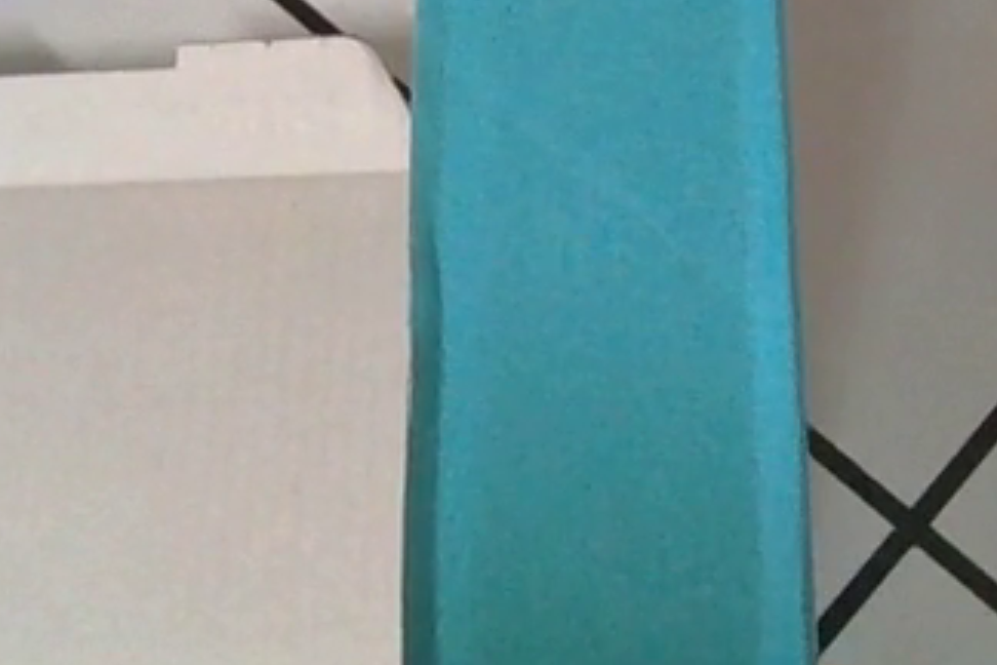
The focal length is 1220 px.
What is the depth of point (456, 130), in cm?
7.9
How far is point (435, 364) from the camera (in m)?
0.075
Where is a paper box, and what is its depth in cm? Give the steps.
Location: (592, 161)
Edge pixels: (413, 289), (792, 278)
Size in pixels = sqrt((792 - 413)**2 + (289 - 278)**2) = 379 px
True size ~ 2.4 cm
Distance = focal length * true size / size in pixels = 1220 * 2.4 / 379 = 7.7 cm
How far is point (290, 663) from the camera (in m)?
0.201
